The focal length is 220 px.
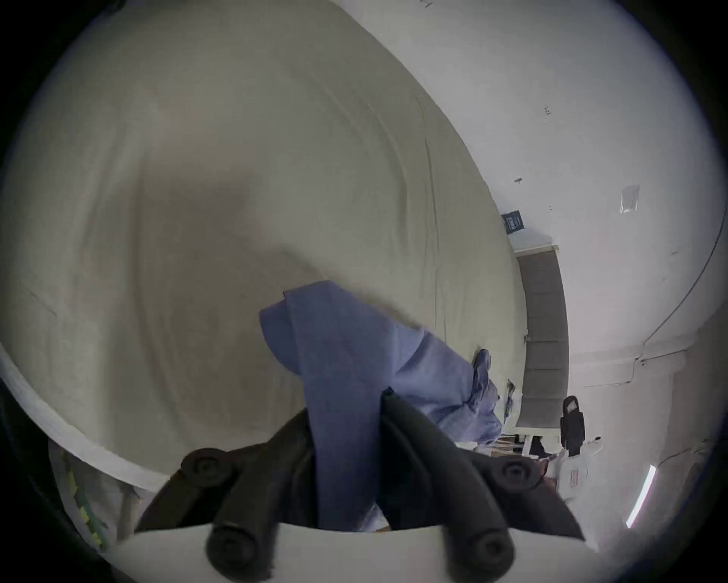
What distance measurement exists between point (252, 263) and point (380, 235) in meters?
0.141

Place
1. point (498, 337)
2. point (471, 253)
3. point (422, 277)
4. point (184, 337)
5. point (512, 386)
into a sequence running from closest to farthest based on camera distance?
point (184, 337), point (422, 277), point (471, 253), point (498, 337), point (512, 386)

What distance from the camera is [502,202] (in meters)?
1.026

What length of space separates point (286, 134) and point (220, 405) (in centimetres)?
23.2

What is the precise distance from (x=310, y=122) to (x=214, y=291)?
0.642ft

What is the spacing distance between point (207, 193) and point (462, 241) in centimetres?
44.1

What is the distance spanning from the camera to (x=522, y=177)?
32.60 inches

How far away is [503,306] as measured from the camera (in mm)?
681

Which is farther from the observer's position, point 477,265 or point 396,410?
point 477,265

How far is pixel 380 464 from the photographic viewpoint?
7.3cm

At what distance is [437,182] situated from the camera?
375mm

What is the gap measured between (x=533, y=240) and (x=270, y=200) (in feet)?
5.394

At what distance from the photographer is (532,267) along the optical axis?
114.2 centimetres

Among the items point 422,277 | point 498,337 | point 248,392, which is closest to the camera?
point 248,392

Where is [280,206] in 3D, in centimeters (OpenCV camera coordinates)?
(-6.8, -6.9, 15.6)

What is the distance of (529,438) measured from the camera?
2.392ft

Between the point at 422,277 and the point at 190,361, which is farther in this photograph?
the point at 422,277

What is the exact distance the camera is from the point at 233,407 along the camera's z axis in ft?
0.380

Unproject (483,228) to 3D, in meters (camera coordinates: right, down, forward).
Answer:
(0.376, -0.203, 0.600)

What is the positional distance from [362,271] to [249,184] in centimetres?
13.0

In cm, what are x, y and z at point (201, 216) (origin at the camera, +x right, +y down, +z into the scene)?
(-11.2, -5.2, 11.3)

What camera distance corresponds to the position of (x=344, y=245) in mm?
198

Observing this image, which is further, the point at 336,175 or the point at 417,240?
the point at 417,240
